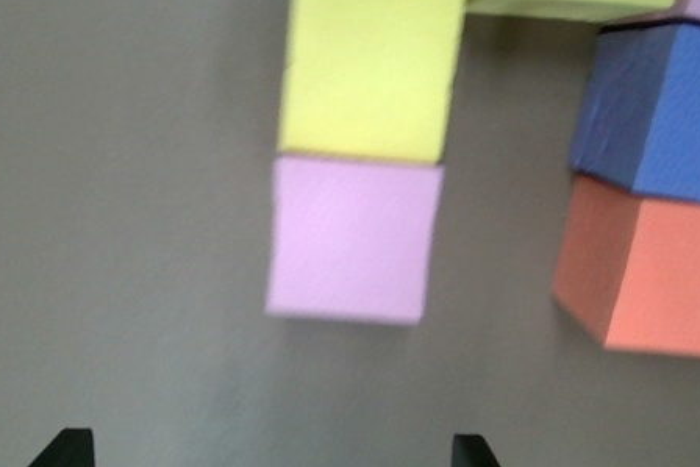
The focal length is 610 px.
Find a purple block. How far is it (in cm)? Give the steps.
Position in the image: (350, 222)
Endpoints: (274, 235), (430, 246)
Span in pixels = √((430 - 274)² + (246 - 235)²) = 156 px
Real span ≈ 5.8 cm
Distance from the camera = focal length · real span / span in pixels = 610 · 5.8 / 156 = 22.7 cm
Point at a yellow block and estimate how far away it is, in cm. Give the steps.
Position in the image: (372, 39)
Endpoints: (288, 58), (454, 74)
Span in pixels = √((454 - 288)² + (74 - 58)²) = 167 px
Real span ≈ 5.9 cm
Distance from the camera = focal length · real span / span in pixels = 610 · 5.9 / 167 = 21.6 cm
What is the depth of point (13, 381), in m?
0.310
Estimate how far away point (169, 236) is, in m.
0.289
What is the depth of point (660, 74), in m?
0.213
